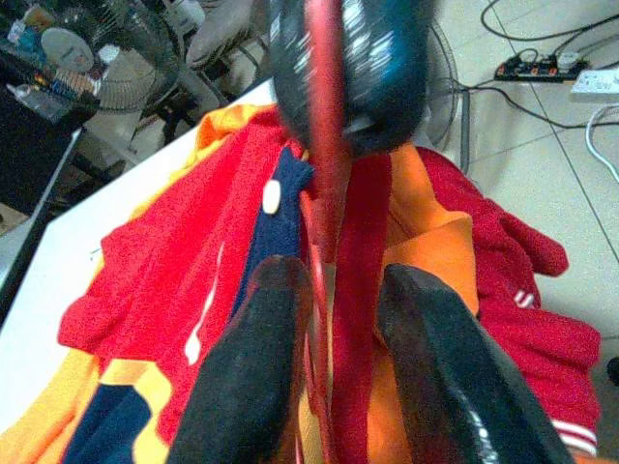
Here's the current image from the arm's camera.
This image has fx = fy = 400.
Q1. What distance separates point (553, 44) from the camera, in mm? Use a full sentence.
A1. In this image, the depth of point (553, 44) is roughly 1193 mm.

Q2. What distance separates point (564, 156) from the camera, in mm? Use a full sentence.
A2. In this image, the depth of point (564, 156) is roughly 1002 mm.

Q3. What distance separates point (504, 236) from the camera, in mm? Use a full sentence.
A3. In this image, the depth of point (504, 236) is roughly 280 mm.

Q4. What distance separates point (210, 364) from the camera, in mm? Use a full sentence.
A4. In this image, the depth of point (210, 364) is roughly 63 mm.

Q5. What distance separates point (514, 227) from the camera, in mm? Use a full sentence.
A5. In this image, the depth of point (514, 227) is roughly 303 mm.

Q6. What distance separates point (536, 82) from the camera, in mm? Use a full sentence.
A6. In this image, the depth of point (536, 82) is roughly 1156 mm.

